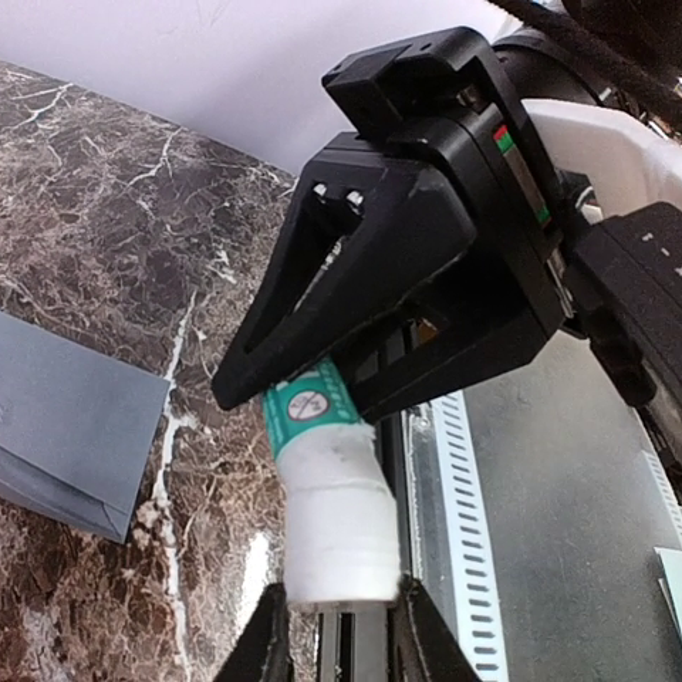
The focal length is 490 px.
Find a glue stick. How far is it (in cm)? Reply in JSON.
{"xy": [340, 510], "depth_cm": 9.0}
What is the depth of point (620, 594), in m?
0.329
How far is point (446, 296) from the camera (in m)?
0.133
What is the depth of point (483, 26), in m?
0.534
